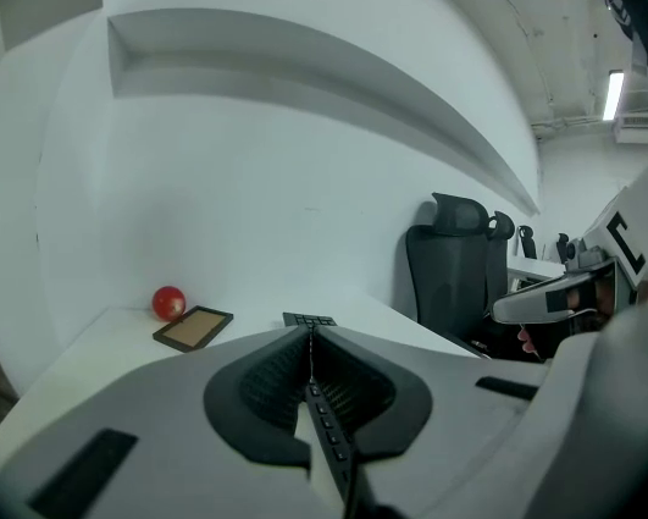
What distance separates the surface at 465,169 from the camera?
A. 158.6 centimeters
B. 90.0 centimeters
B
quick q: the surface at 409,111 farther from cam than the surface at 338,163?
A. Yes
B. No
A
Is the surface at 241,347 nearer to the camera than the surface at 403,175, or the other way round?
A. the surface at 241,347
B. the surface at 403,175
A
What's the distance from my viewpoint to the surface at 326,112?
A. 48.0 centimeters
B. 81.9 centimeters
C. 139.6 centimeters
A
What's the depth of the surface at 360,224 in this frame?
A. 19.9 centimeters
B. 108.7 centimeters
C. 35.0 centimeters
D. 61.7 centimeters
D
